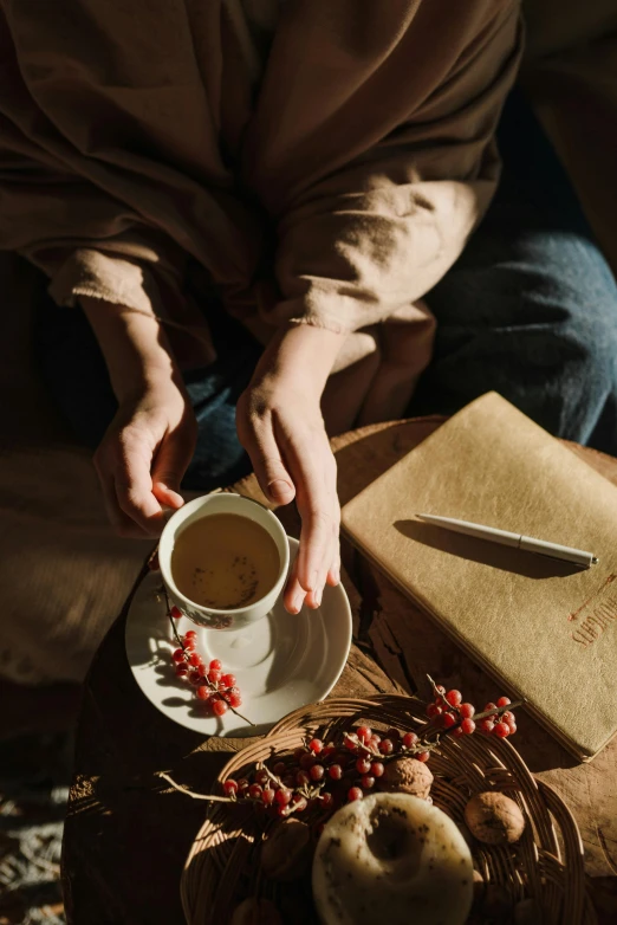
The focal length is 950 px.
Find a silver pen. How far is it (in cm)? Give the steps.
Location: (513, 539)
Opposite edges: (416, 516), (596, 561)
Span in the image = √((596 - 416)² + (561 - 516)²) = 186 px
Real span ≈ 13.6 cm
Depth = focal length × real span / span in the image = 950 × 13.6 / 186 = 69.5 cm
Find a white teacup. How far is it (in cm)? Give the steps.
Location: (206, 511)
Opposite edges: (219, 493), (227, 628)
Span in the image = √((227 - 219)² + (628 - 493)²) = 135 px
Real span ≈ 9.0 cm
Depth = focal length × real span / span in the image = 950 × 9.0 / 135 = 63.3 cm
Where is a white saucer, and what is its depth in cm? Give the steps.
Location: (248, 653)
Opposite edges: (130, 662), (348, 653)
Span in the image = √((348 - 130)² + (662 - 653)²) = 218 px
Real span ≈ 15.5 cm
Depth = focal length × real span / span in the image = 950 × 15.5 / 218 = 67.5 cm
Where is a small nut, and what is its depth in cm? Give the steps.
Location: (287, 851)
Opposite edges: (275, 879), (299, 820)
Span in the image = √((299 - 275)² + (879 - 820)²) = 64 px
Real span ≈ 3.6 cm
Depth = focal length × real span / span in the image = 950 × 3.6 / 64 = 53.4 cm
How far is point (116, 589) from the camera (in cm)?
93.5
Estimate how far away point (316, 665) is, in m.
0.667
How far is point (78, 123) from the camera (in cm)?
73.1
